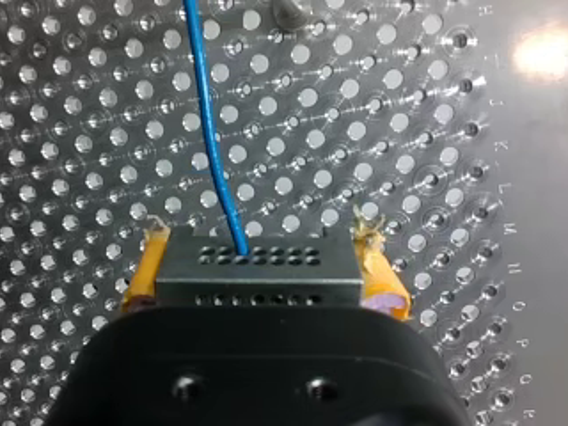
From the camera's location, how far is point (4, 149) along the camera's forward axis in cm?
28.3

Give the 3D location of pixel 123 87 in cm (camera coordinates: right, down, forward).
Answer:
(-8.2, -6.4, 26.7)

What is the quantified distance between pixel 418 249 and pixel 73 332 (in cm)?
20.0

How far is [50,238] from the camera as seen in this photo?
29.2 centimetres

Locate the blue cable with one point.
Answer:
(210,134)

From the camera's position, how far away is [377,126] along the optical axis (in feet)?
0.844

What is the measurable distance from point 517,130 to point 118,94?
0.193 meters

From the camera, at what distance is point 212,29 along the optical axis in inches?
10.05

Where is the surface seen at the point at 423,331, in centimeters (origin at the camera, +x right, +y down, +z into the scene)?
(7.2, 6.1, 27.9)

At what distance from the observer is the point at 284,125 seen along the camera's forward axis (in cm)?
26.2

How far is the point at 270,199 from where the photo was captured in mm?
272

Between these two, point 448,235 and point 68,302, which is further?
point 68,302

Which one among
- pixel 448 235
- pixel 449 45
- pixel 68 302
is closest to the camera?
pixel 449 45

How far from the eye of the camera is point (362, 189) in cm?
26.5

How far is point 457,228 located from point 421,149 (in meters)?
0.042

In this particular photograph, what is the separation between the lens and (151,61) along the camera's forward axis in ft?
0.862

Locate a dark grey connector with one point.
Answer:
(256, 268)

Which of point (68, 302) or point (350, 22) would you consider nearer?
point (350, 22)

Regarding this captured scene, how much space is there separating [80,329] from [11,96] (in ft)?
0.442
